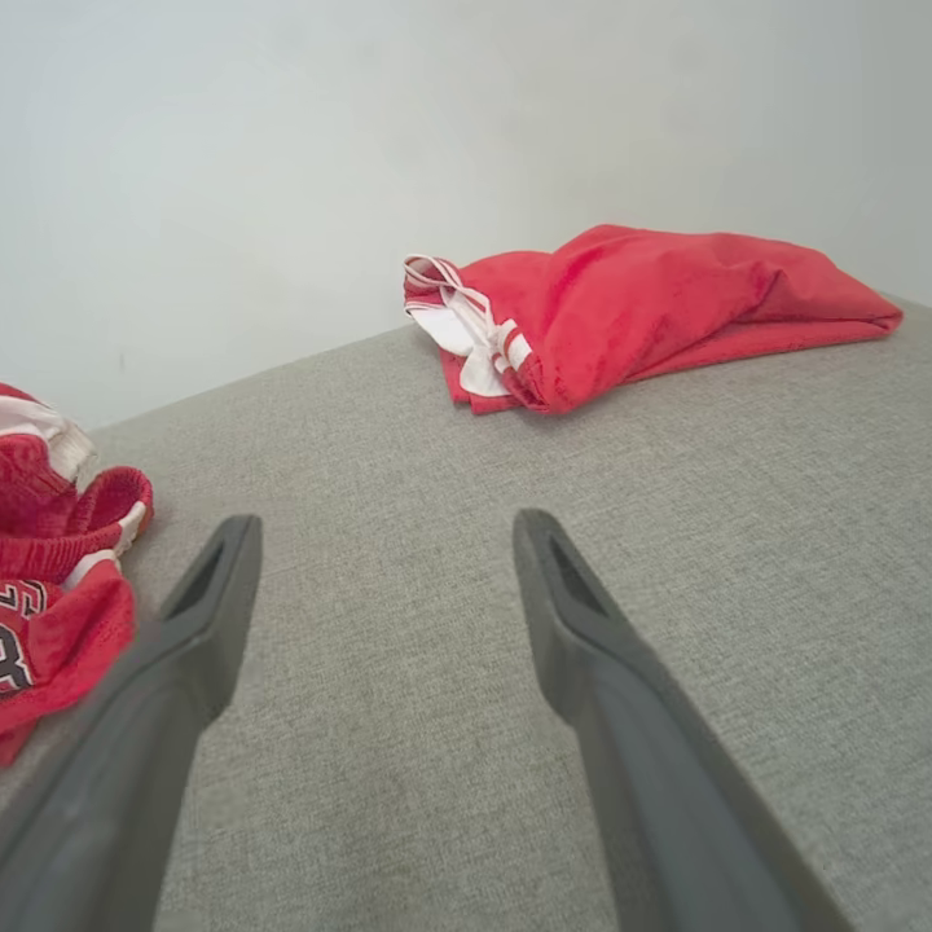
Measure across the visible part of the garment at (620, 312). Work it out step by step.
Physical size: about 19.7 cm
Edges: (437, 342), (850, 276)
Size in pixels = sqrt((850 - 437)^2 + (342 - 276)^2) = 418 px
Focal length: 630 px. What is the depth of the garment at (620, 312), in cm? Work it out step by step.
Distance from the camera = focal length * physical size / size in pixels = 630 * 19.7 / 418 = 29.7 cm
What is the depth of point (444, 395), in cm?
32.1
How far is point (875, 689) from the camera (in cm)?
15.7
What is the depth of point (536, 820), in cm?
15.4
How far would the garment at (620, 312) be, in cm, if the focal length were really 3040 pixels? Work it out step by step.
Distance from the camera = focal length * physical size / size in pixels = 3040 * 19.7 / 418 = 143.3 cm
